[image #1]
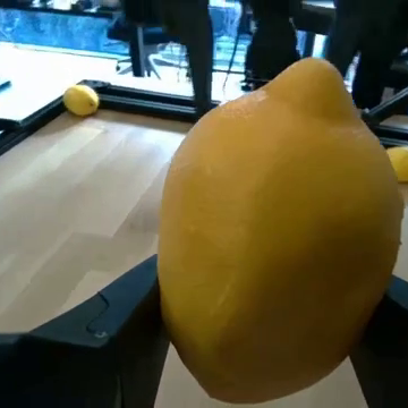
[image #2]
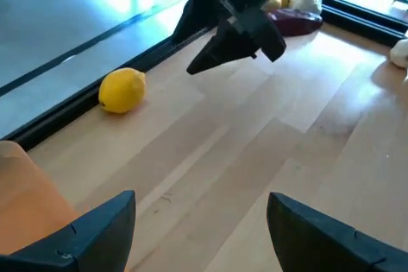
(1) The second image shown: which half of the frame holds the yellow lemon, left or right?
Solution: left
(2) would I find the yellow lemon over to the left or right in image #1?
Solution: left
